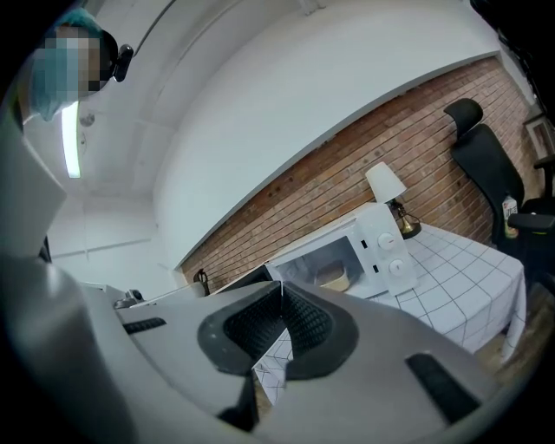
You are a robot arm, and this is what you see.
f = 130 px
the surface at x=159, y=227 observed depth: 6.7 ft
the surface at x=277, y=264 observed depth: 1.5 ft
the pale container @ x=334, y=278 observed depth: 1.3 ft
the surface at x=190, y=233 observed depth: 4.5 ft
